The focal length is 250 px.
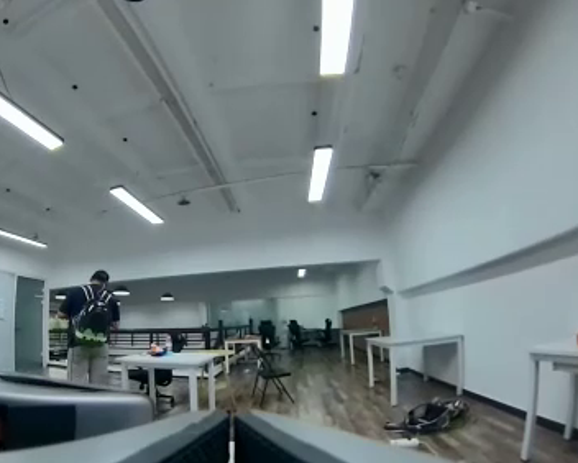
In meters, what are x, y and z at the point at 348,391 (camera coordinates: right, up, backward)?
(0.913, -2.120, -2.978)

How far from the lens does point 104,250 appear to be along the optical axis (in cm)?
464.3

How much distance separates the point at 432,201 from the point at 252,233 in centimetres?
306.2

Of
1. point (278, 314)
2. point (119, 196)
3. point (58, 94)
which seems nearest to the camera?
point (58, 94)

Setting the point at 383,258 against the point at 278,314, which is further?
the point at 278,314

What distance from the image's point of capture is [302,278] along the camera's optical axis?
569.9 cm

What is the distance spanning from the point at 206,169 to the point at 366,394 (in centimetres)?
387.0

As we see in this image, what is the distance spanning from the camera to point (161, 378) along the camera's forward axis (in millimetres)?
2390

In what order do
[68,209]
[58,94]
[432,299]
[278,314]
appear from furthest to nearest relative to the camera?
[278,314] > [68,209] > [432,299] > [58,94]

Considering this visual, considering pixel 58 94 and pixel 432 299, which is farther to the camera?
pixel 432 299

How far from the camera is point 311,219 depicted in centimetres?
486.5

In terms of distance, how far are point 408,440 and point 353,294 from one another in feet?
13.530

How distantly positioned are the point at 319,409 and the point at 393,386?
0.877 metres

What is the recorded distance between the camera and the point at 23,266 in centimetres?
357.5

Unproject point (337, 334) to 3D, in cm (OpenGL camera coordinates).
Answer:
(123.7, -240.8, -570.2)

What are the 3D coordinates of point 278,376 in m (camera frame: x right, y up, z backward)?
(-0.073, -1.738, -2.677)

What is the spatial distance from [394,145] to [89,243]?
6265 millimetres

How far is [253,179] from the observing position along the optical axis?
3.409 m

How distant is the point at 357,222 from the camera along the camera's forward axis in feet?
15.799

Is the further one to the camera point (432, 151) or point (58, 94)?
point (432, 151)

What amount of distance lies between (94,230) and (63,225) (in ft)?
2.514

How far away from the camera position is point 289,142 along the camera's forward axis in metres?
3.408

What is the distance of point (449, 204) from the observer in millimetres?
2805
